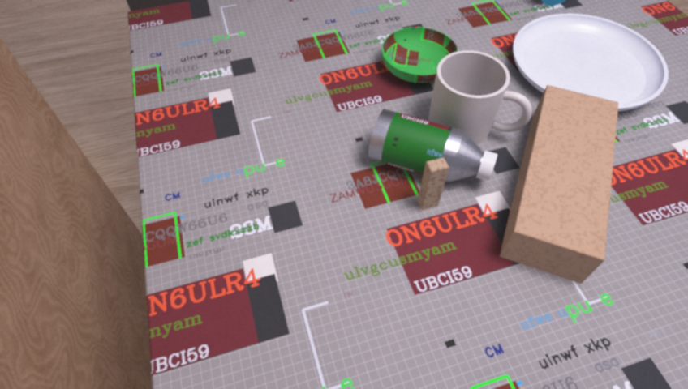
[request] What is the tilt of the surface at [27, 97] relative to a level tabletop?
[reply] 90 deg.
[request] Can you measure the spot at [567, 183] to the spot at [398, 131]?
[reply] 17.4 centimetres.
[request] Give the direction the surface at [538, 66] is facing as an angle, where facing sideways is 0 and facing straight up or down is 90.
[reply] 90 deg.
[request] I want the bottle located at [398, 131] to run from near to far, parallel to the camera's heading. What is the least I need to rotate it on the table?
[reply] 67 deg.
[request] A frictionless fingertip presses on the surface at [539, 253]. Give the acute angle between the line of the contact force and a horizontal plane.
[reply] 0 deg.
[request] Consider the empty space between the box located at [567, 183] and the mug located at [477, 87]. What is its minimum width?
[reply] 0.8 centimetres.
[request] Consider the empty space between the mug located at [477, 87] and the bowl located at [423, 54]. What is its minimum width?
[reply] 2.5 centimetres.
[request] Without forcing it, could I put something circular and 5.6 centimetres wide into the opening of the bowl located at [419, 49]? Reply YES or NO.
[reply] YES.
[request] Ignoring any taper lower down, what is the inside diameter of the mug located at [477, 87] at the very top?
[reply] 7.1 centimetres.
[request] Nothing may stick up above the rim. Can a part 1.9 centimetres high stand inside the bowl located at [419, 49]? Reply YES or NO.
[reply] YES.
